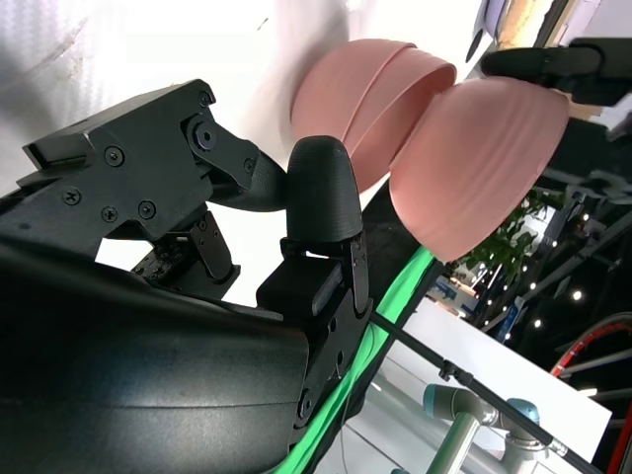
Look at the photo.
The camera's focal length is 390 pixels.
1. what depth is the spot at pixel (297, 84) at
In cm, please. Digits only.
27.7
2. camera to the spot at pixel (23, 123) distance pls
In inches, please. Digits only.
5.2
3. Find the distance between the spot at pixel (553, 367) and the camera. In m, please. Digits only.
3.825
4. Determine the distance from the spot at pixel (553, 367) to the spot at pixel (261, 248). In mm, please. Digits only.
4388
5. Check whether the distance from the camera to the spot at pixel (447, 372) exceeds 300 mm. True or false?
True
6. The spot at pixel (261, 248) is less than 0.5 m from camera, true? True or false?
True
